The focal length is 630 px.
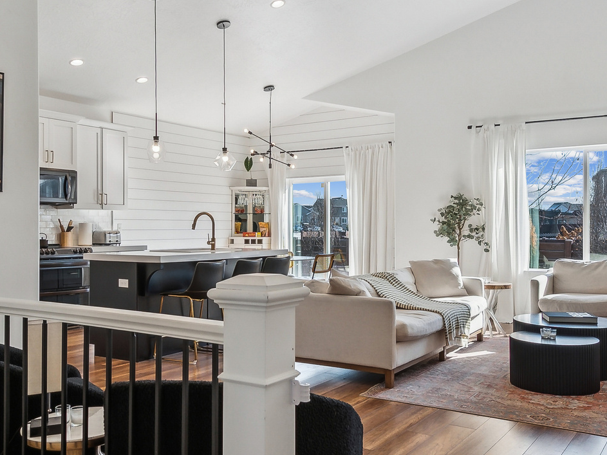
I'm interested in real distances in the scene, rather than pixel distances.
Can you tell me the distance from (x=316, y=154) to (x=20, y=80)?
673 cm

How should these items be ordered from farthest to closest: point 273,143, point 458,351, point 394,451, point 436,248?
point 273,143 > point 436,248 > point 458,351 > point 394,451

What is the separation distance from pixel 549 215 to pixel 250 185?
14.7ft

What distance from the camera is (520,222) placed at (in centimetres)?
750

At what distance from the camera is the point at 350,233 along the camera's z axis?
914 centimetres

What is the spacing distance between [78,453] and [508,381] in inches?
138

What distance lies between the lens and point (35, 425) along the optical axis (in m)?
2.13

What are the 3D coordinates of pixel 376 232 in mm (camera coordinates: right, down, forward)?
(1005, 64, 8855)

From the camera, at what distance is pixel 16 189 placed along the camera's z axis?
9.61ft

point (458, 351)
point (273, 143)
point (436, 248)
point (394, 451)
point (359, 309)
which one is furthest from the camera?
point (273, 143)

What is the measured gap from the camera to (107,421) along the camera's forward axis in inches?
62.5

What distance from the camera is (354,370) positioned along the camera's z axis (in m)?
4.92

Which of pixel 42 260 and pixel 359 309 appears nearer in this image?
pixel 359 309

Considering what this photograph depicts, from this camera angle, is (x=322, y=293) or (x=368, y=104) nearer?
(x=322, y=293)

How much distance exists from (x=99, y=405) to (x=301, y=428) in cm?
94

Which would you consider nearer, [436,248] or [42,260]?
[42,260]

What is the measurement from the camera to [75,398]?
8.18ft

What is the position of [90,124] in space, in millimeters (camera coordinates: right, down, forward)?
(-2518, -1212, 7327)

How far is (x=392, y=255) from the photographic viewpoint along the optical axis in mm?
8691

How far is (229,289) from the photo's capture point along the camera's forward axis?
136 cm

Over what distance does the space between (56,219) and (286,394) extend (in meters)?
6.52

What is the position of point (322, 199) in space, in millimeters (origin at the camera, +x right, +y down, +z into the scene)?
(273, -434, 9689)

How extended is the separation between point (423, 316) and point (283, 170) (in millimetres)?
5092
